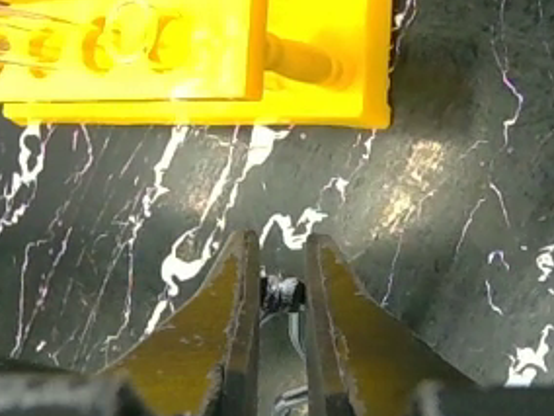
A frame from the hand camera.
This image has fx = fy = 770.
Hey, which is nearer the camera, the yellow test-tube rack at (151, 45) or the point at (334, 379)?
The point at (334, 379)
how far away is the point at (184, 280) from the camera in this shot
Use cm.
Roughly 36.8 cm
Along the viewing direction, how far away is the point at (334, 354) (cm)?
Roughly 8.9 cm
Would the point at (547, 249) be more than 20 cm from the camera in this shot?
Yes
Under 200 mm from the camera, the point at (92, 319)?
No
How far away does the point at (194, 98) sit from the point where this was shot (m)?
Roughly 0.247 m
